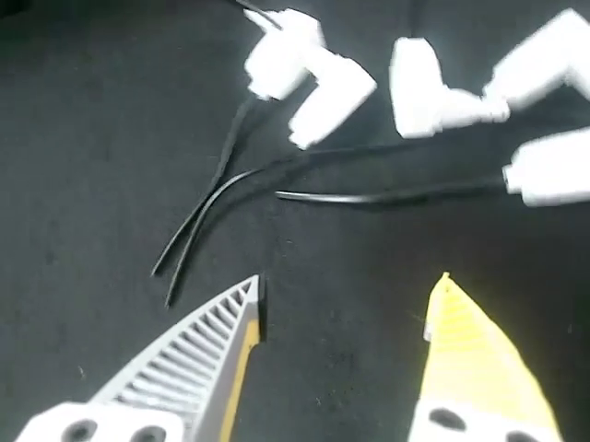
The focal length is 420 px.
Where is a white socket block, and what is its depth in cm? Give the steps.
Location: (553, 169)
Edges: (544, 137), (554, 206)
Size in the image = √((554 - 544)² + (206 - 137)²) = 70 px
True size ≈ 3.7 cm
Distance = focal length · true size / size in the image = 420 · 3.7 / 70 = 22.2 cm
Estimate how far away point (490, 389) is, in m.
0.081
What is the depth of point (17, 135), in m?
0.304
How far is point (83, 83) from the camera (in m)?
0.307
